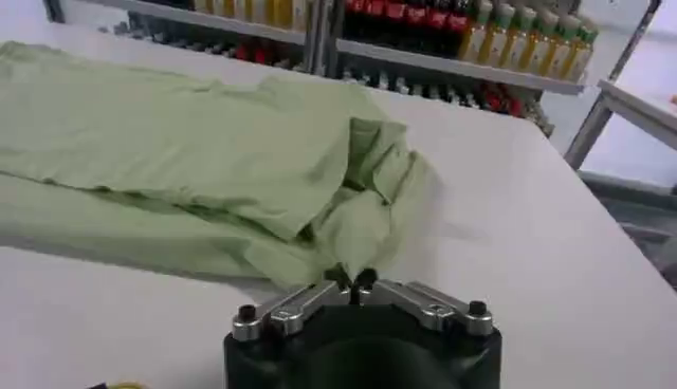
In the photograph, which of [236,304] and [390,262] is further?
[390,262]

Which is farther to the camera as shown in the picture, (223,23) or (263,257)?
(223,23)

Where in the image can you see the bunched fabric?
[354, 230]

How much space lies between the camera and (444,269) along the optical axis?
27.6 cm

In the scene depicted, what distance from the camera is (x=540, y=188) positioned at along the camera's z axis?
0.41 meters

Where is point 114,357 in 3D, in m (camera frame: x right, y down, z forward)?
(-0.119, 0.081, 0.180)

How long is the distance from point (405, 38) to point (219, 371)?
1287mm

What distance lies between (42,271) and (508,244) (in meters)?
0.35

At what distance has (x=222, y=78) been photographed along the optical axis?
1.784 feet

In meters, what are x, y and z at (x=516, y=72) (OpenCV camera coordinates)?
(0.612, -0.453, 1.223)

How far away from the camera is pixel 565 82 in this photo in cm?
121.7

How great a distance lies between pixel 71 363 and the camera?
17.5 centimetres

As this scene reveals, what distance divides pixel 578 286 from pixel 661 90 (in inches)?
84.82

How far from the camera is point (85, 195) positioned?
0.28 m

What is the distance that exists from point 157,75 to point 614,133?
227.0cm

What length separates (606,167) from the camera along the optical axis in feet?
6.67

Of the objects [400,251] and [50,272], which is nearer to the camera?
[50,272]

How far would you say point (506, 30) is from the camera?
3.844 feet
